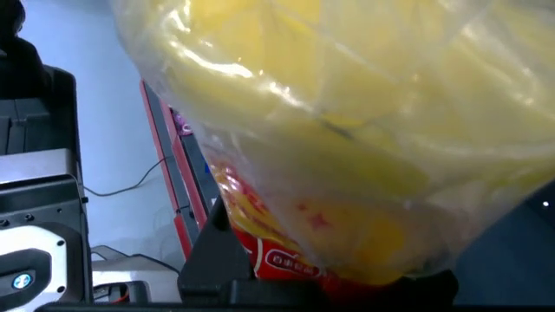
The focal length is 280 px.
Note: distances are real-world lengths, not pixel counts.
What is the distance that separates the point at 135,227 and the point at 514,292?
44.23 inches

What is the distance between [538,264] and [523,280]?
1.39 inches

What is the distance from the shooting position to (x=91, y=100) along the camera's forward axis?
1386mm

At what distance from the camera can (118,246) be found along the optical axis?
40.67 inches

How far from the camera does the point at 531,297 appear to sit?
25.9 centimetres

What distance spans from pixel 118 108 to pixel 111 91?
12.6 centimetres

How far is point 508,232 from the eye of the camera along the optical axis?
303mm

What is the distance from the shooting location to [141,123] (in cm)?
134.2

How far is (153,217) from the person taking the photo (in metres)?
1.11

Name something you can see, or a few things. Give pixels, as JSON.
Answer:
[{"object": "red chip can", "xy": [347, 131]}]

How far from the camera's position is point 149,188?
3.843 ft

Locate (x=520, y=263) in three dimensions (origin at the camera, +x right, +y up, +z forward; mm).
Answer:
(245, -107, 281)

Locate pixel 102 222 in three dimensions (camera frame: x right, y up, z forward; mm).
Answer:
(-660, -256, 1084)

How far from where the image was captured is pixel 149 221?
109.7 cm
